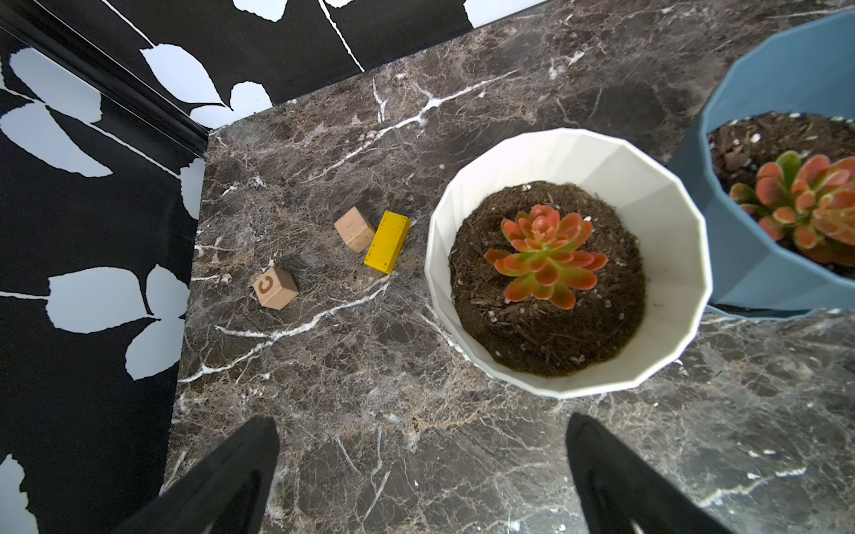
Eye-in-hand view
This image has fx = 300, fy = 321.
you need to point at the cream pot at (x=685, y=258) - up or down in your camera picture? Up.
What is the up/down distance the TCP must travel in the tool frame to align with the blue pot at (x=763, y=92)? Roughly is fine. Up 4 inches.
Is the yellow block at (x=387, y=241) at a distance of less than 4 inches from the tips of the gripper fingers? No.
So is the blue pot at (x=763, y=92) left of the fingers, or right of them? Right.
